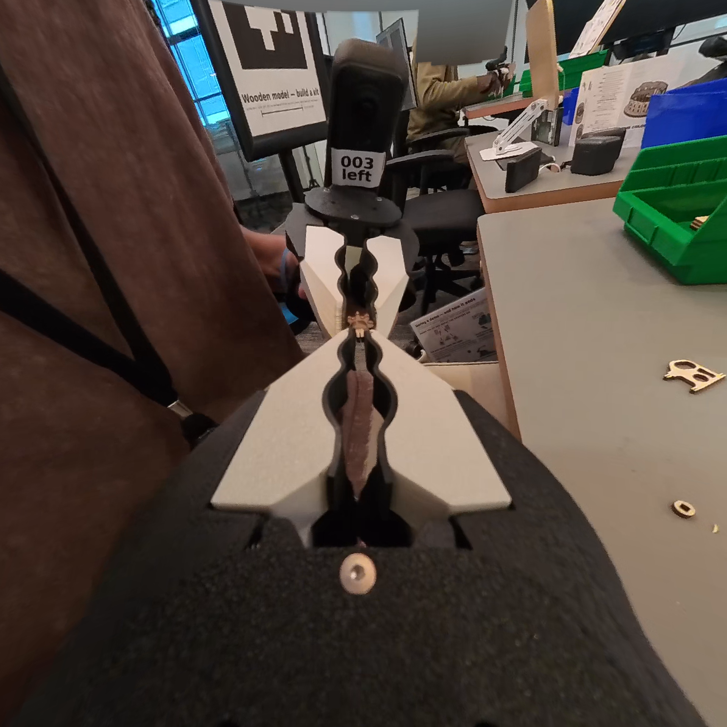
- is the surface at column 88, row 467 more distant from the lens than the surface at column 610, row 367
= Nope
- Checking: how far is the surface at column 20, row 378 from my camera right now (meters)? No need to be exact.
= 0.13
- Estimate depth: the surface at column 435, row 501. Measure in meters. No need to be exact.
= 0.06
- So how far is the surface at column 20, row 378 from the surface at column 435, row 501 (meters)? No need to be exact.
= 0.18
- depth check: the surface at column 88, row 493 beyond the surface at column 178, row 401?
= Nope
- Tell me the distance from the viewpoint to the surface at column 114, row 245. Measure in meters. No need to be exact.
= 0.17
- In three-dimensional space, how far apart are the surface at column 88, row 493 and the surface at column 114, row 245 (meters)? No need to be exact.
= 0.13
